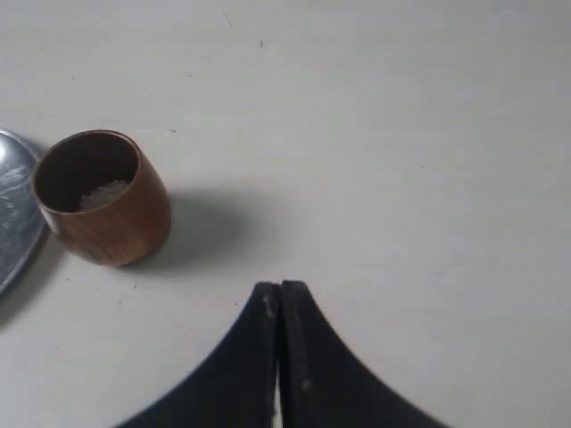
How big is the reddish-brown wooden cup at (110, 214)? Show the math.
Physical size: about 9.1 cm
Opposite edges: (71, 136), (133, 260)
Size in the image = sqrt((133 - 71)^2 + (260 - 136)^2) = 139 px
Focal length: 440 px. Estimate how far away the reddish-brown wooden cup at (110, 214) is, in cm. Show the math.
Depth = focal length * physical size / size in the image = 440 * 9.1 / 139 = 28.8 cm
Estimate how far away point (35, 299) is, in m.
0.309
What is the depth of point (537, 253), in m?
0.321
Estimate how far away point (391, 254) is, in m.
0.322
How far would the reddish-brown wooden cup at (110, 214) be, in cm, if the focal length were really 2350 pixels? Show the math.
Depth = focal length * physical size / size in the image = 2350 * 9.1 / 139 = 153.8 cm
